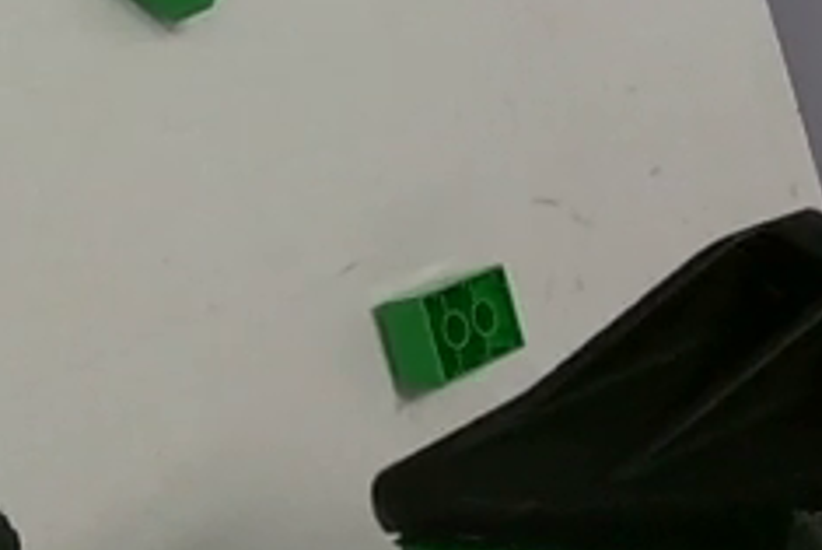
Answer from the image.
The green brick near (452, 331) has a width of 1.2 inches.
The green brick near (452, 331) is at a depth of 18.7 inches.
